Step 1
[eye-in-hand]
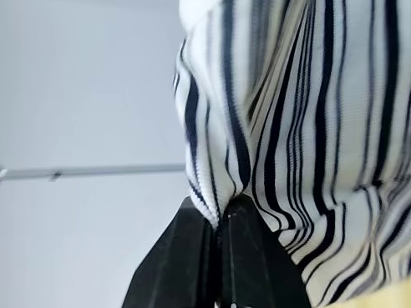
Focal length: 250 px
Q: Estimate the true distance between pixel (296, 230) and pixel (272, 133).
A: about 4.5 cm
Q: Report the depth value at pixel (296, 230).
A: about 10.5 cm
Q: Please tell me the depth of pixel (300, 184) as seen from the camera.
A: about 10.8 cm
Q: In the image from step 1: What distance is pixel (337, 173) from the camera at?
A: about 11.3 cm
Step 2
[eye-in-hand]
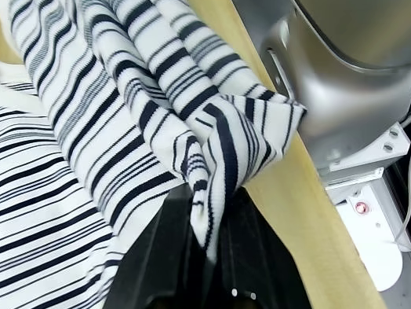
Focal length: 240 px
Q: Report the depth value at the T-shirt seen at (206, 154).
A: about 7.5 cm
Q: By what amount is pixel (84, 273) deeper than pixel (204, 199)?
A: about 5.9 cm
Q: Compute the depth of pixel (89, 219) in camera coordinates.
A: about 13.4 cm
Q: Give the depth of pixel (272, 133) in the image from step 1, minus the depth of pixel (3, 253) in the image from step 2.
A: -3.3 cm
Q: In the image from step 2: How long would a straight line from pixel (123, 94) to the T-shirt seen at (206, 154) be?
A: about 7.4 cm
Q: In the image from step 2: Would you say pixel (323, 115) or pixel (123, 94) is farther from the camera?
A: pixel (323, 115)
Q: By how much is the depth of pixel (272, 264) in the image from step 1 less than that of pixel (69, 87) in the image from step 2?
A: 9.6 cm
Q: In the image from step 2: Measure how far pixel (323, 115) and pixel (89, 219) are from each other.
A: about 16.7 cm
